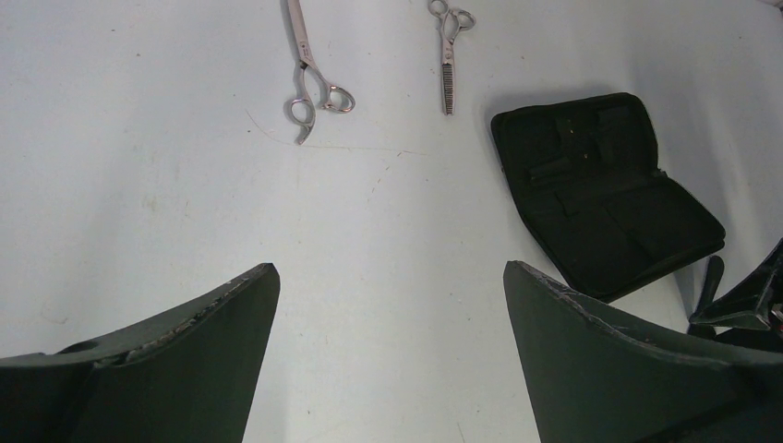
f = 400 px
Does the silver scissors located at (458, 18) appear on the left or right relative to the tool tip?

right

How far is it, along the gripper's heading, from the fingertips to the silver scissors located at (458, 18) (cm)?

roughly 37.7 centimeters

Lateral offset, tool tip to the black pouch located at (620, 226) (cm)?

right by 23.6 centimeters

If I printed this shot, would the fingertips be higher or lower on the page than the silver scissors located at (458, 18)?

lower

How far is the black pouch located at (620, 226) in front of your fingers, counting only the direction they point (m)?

roughly 0.177 meters

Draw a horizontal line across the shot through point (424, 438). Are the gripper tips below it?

no

